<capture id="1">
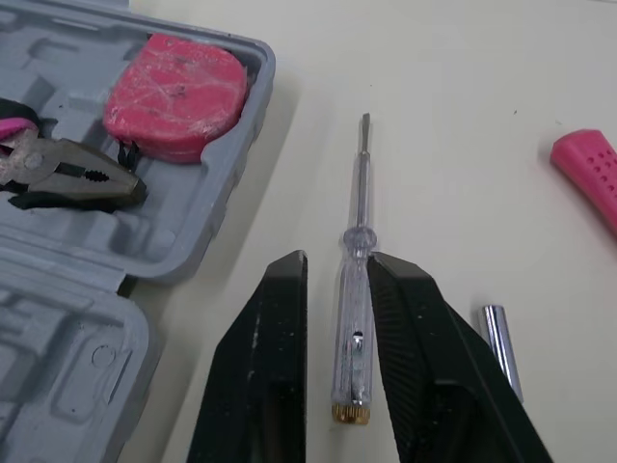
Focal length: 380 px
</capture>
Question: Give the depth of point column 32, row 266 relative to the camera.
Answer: Depth: 134 mm.

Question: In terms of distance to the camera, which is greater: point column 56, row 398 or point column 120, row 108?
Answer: Point column 120, row 108 is farther.

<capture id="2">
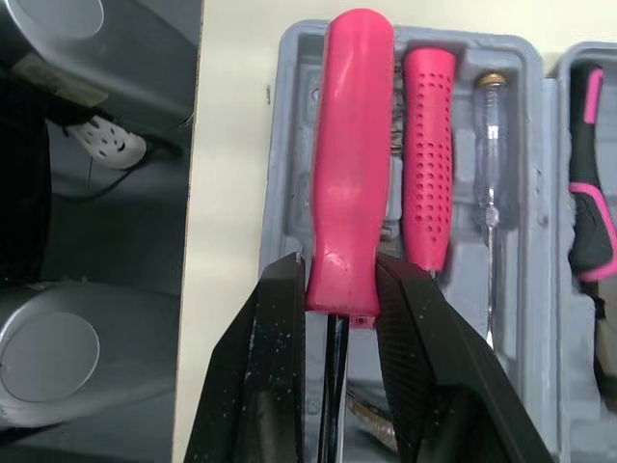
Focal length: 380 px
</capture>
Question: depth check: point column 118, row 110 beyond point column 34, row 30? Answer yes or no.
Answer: yes

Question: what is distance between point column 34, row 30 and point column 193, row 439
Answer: About 297 mm, straight-line.

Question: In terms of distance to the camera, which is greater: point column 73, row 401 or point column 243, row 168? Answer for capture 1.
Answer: point column 243, row 168

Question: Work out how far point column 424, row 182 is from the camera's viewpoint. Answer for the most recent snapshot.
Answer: 165 mm, roughly.

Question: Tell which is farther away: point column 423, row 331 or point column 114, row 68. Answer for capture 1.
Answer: Point column 114, row 68, I'd say.

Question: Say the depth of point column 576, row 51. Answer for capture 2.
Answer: The depth is 171 mm.

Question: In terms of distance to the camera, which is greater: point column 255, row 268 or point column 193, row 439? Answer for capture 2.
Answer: Point column 255, row 268 lies farther out.

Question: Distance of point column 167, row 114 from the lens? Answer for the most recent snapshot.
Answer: I'd estimate 340 mm.

